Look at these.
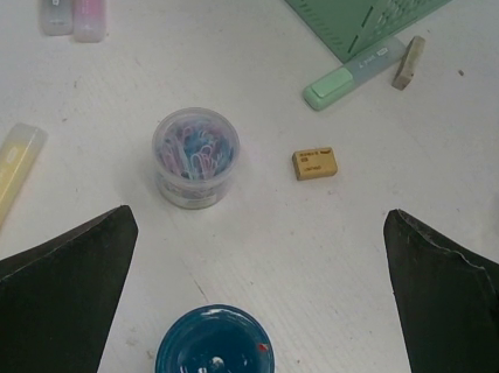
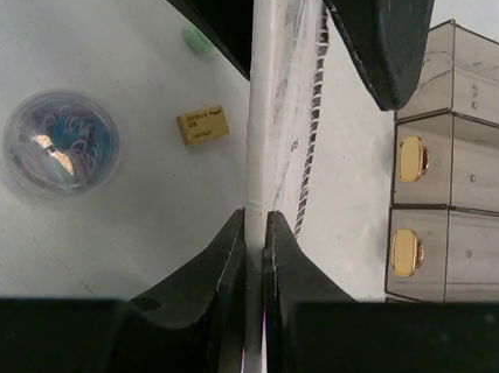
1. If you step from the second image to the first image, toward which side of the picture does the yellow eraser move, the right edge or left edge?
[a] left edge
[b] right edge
[b] right edge
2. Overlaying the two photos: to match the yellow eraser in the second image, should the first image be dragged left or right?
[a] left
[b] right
[a] left
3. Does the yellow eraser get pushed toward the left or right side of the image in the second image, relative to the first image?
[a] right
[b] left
[b] left
